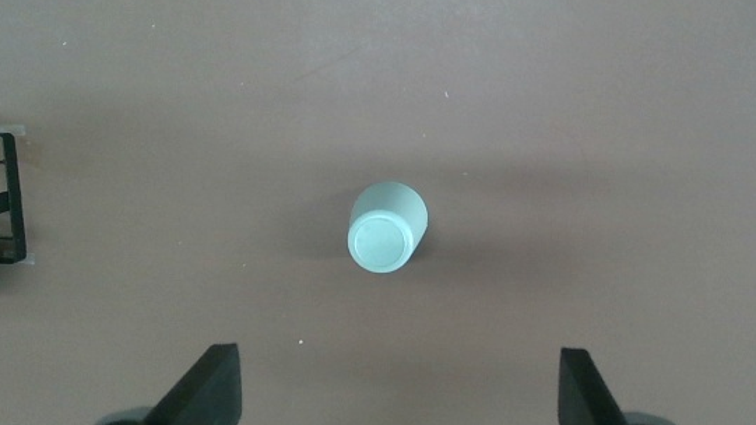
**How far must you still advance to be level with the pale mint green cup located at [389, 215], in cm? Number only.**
29.3

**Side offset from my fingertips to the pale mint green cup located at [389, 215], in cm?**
left 3.0

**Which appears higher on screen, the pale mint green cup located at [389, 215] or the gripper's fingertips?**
the pale mint green cup located at [389, 215]

